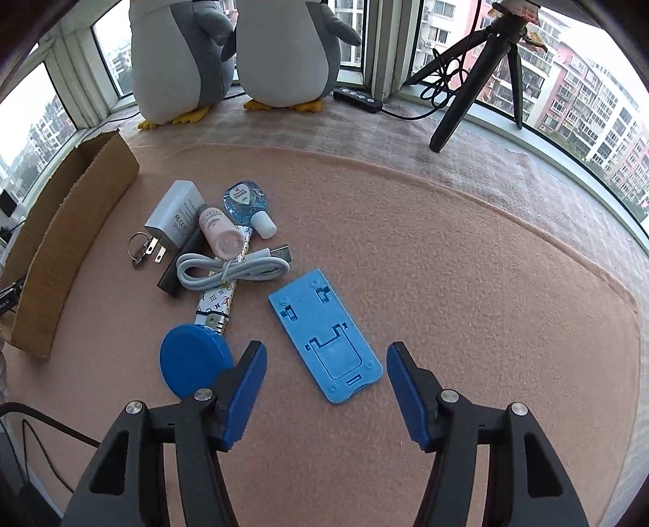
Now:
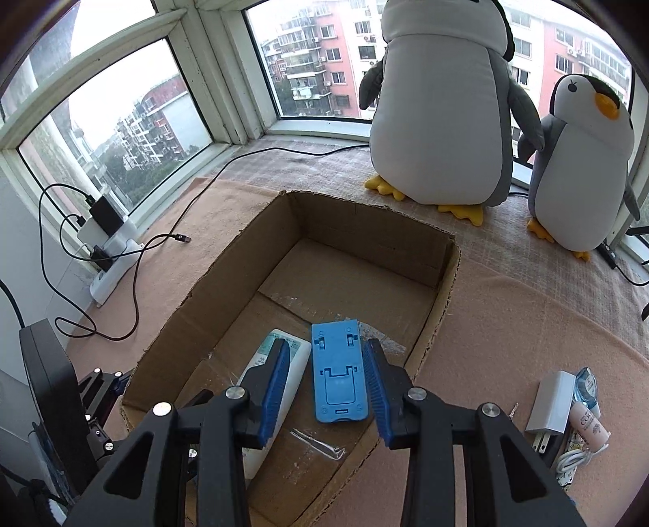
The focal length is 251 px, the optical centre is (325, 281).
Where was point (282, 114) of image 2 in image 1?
[121, 95]
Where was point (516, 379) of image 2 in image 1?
hidden
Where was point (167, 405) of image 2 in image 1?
on the gripper
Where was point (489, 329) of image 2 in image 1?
[162, 181]
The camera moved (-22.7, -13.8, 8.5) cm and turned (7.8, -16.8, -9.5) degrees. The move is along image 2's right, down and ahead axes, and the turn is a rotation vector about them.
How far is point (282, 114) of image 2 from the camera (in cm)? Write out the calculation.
Same point in image 1: (121, 95)
Lens distortion: too large to triangulate
Depth by eye ~ 45.3 cm
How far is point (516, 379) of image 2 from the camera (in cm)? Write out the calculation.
Same point in image 1: hidden, so can't triangulate
Depth by eye ~ 15.0 cm
